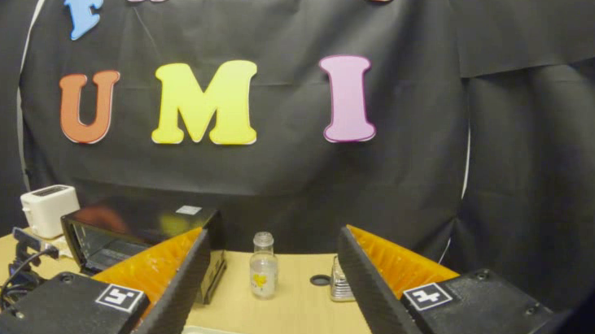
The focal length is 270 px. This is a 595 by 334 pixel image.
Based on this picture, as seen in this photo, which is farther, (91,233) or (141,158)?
(141,158)

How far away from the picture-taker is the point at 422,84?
0.767 metres

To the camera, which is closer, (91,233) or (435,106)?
(91,233)

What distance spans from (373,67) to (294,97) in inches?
11.10

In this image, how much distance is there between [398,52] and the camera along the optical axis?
0.749m

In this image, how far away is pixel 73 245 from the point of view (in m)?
0.426

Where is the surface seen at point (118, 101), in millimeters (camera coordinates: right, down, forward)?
(-625, -240, 731)

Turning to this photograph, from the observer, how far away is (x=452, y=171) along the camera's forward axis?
2.661 ft

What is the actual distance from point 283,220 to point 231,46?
25.97 inches

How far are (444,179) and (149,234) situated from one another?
89.1cm

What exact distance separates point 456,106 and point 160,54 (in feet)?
3.443

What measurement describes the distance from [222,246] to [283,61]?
643 millimetres

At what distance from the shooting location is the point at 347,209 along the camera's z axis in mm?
828

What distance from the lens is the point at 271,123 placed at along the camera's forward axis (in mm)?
780

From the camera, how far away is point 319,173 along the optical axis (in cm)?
80.7

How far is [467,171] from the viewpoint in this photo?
80.3 cm

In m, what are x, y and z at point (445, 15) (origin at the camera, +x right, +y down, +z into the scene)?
(0.593, -0.609, 0.711)

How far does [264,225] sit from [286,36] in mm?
696

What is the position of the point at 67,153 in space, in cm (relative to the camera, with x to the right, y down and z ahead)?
(-90.2, -1.6, 73.9)

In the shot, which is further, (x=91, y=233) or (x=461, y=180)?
(x=461, y=180)

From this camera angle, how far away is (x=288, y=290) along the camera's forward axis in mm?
563
